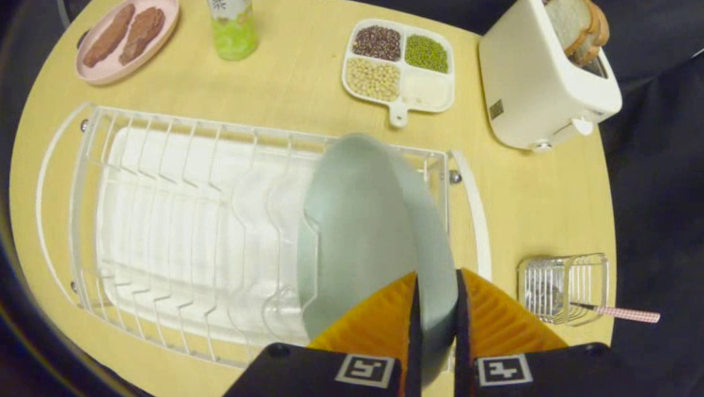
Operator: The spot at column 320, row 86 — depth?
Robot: 16.1 in
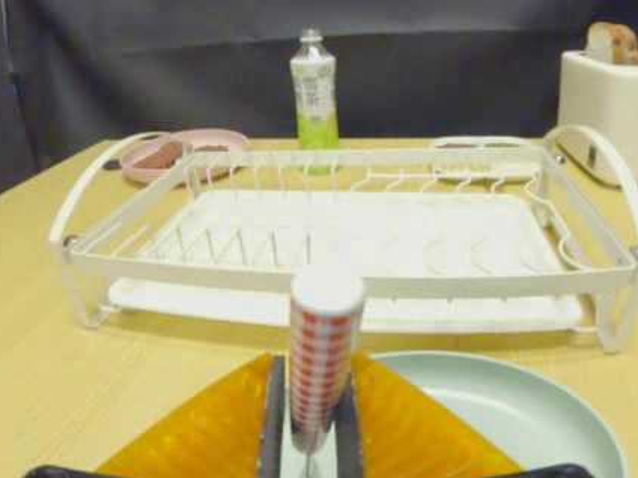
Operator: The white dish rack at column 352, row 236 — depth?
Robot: 19.0 in
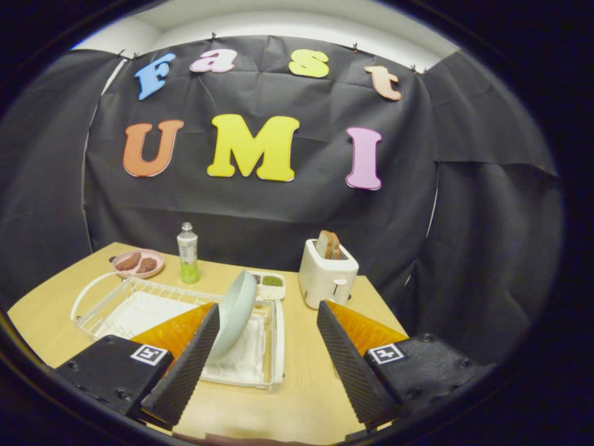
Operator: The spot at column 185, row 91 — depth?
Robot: 23.2 in
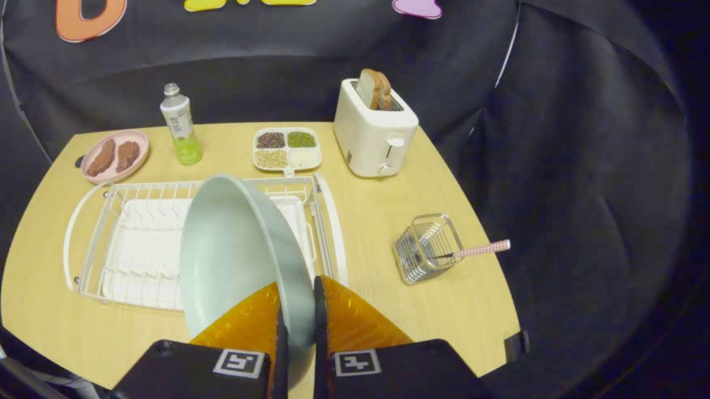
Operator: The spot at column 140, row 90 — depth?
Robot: 20.4 in
